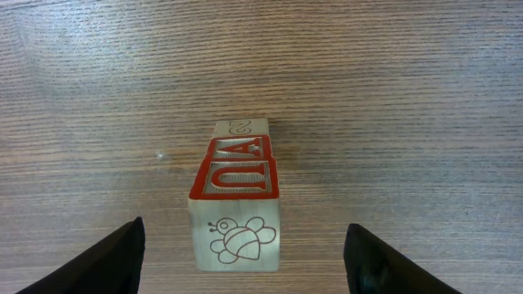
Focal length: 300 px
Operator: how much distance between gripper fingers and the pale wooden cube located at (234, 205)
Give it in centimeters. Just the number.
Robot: 1.0
